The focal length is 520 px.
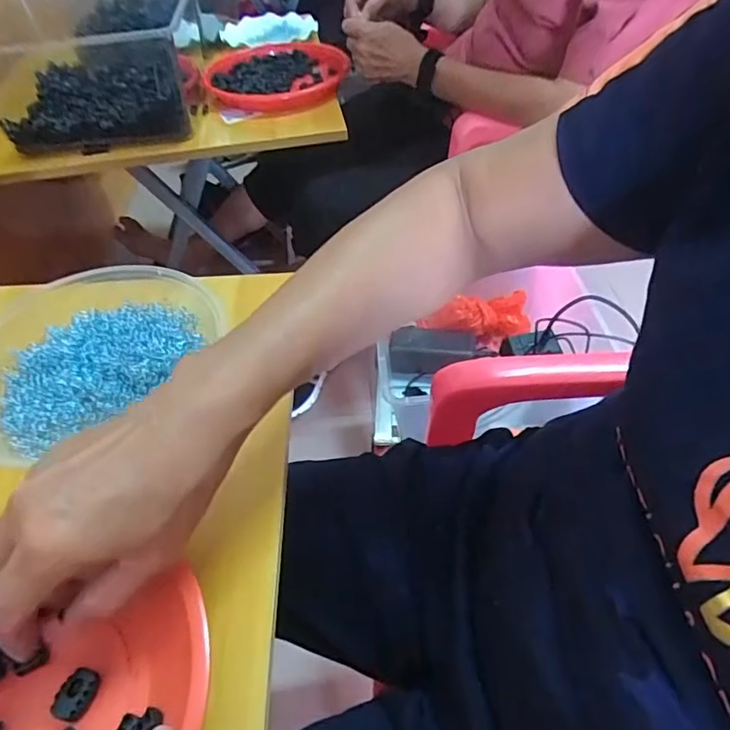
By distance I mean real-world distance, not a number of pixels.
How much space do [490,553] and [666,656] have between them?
126 millimetres

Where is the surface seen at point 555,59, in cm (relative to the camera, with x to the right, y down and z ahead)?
(25.0, -40.0, 68.1)

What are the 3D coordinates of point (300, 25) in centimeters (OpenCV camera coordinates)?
(-12.8, -67.0, 102.8)

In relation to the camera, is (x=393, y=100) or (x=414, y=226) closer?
(x=414, y=226)

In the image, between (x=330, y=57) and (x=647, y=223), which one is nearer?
(x=647, y=223)

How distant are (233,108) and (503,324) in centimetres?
54.3

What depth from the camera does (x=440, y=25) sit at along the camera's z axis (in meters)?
0.917

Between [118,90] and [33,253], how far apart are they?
46.6 cm

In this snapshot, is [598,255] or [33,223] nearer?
[598,255]

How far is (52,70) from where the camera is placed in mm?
860

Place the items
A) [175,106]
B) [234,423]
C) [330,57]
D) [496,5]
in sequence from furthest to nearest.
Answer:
1. [330,57]
2. [496,5]
3. [175,106]
4. [234,423]

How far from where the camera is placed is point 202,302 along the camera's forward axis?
41.9 centimetres

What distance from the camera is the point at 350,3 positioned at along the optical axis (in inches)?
31.36

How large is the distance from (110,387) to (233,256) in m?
0.731

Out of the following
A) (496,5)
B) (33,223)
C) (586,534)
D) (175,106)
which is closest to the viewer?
(586,534)

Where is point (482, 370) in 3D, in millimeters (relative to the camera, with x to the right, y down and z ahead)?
(103, 5, 456)

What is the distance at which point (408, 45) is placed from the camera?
77.6 centimetres

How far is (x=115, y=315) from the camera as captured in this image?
413 mm

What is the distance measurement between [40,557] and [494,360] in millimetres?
355

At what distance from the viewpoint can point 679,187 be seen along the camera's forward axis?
0.751 feet

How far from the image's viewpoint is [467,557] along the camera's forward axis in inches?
13.85

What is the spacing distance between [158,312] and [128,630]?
0.237 m

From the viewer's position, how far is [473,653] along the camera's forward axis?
1.059ft
